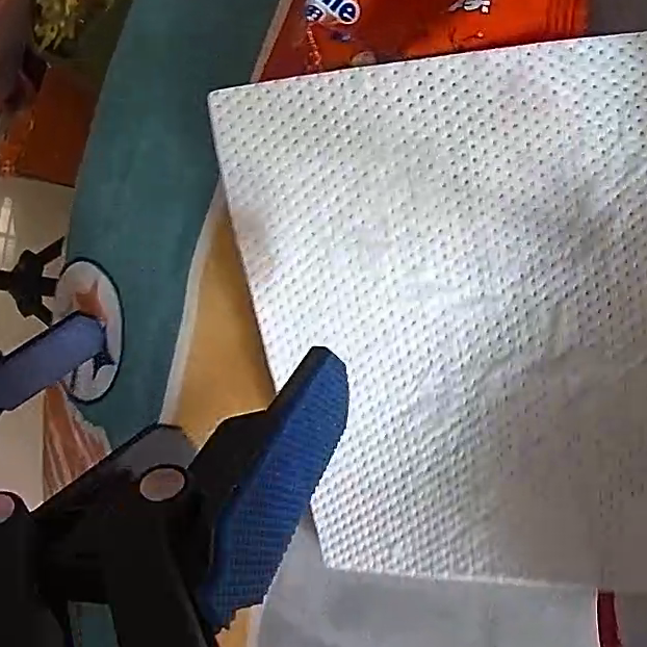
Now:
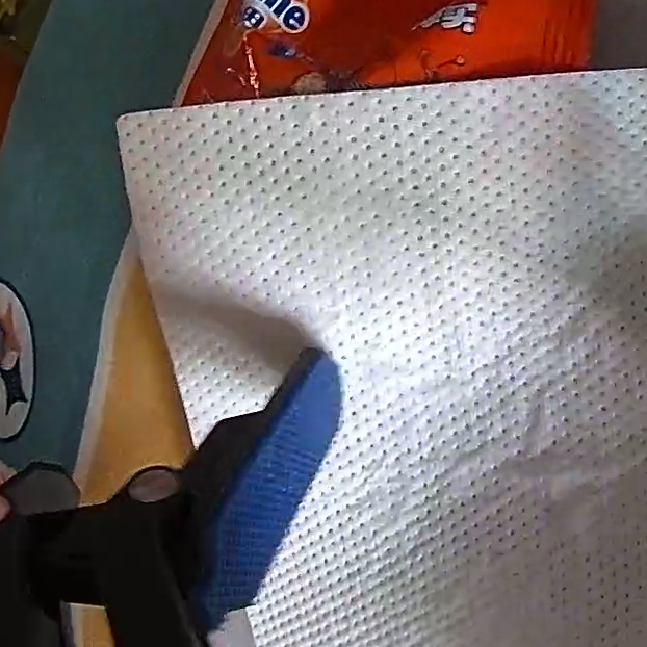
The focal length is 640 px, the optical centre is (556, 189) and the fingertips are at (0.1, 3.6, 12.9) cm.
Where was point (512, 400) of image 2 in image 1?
[535, 311]
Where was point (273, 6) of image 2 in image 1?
[329, 4]
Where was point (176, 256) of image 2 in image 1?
[257, 203]
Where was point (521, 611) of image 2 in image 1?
[545, 498]
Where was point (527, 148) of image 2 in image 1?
[538, 100]
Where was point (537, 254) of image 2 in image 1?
[551, 187]
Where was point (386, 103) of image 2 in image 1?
[423, 69]
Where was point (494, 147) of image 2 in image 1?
[510, 101]
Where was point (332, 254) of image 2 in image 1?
[384, 193]
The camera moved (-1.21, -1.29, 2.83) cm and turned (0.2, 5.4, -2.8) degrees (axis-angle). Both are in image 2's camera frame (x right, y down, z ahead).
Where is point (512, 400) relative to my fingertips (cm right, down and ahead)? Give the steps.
Match in image 1: (535, 311)
Lens distortion: small
With the camera's turn undone = (535, 311) rotated by (-0.2, -5.4, 2.8) degrees = (468, 312)
Shift in y = 312 - 400 = -88 px
Pixels from centre = 312 - 189 = 123 px
Depth = (focal length * move down - pixels from centre * move ahead) / shift = (640 * (-1.29) - 123 * 2.83) / (-88) = (-825.6 - 348.09) / (-88) = -1173.69 / (-88) = 13.3 cm
Right of the camera ~ -0.9 cm
Down from the camera ~ 4.6 cm
From the fingertips = (right, down, depth) - fingertips = (-0.9, 4.6, 13.3) - (0.1, 3.6, 12.9) = (-1.0, 1.0, 0.4) cm
Between the fingers? yes
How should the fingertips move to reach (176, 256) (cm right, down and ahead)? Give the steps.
Match in image 1: (257, 203)
Lens distortion: too large to triangulate
Depth ~ 11.7 cm
Right of the camera ~ -8.0 cm
Down from the camera ~ 1.4 cm
From the fingertips = (right, down, depth) - fingertips = (-8.0, 1.4, 11.7) - (0.1, 3.6, 12.9) = (-8.1, -2.2, -1.2) cm
Between the fingers? no
